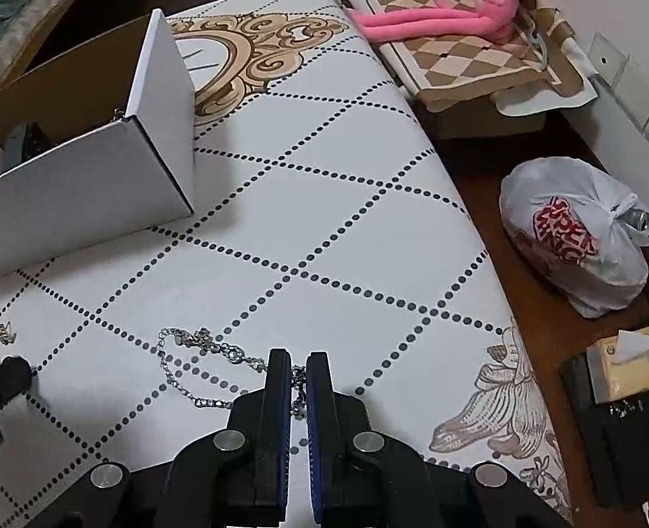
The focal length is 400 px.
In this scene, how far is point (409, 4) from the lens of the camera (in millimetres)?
690

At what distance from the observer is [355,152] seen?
0.677 ft

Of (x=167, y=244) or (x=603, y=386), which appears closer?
(x=167, y=244)

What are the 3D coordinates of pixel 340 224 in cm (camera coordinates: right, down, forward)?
(0.8, -1.8, 18.5)

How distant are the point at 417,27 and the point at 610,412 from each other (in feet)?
2.428

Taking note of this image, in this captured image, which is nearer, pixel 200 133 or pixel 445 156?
pixel 200 133

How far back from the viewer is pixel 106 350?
167 mm

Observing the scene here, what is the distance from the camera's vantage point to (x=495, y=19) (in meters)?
0.590

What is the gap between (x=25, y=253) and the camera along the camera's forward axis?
0.188 metres

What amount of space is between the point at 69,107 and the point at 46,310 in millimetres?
155

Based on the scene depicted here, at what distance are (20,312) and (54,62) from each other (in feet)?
0.552

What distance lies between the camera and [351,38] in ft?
0.870

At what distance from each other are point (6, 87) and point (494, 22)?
760mm

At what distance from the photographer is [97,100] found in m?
0.235

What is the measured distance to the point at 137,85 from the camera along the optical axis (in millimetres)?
148

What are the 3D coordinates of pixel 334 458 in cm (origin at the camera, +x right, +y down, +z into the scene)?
(0.2, 3.8, 7.1)

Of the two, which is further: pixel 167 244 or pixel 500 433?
pixel 167 244
